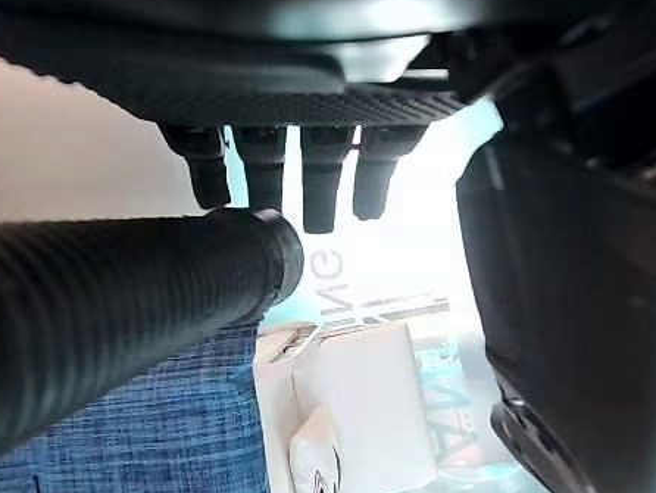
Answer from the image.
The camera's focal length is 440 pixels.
Q1. Guess how far the surface at x=16, y=465 is from the lens. No need to be exact.
A1. 18 centimeters from the camera.

Q2. Work out how far the surface at x=380, y=103 is from the camera's viewpoint. No need to be exact.
A2. Somewhere near 7 centimeters.

Q3. I'm trying to tell which is farther from the camera, the surface at x=233, y=473 or the surface at x=243, y=220.
A3. The more distant is the surface at x=233, y=473.

Q4. camera to the surface at x=425, y=89 distance pls
No need to be exact.
A4. Roughly 7 centimeters.

Q5. Depth to the surface at x=106, y=74, please. No need to be exact.
A5. It's about 6 centimeters away.

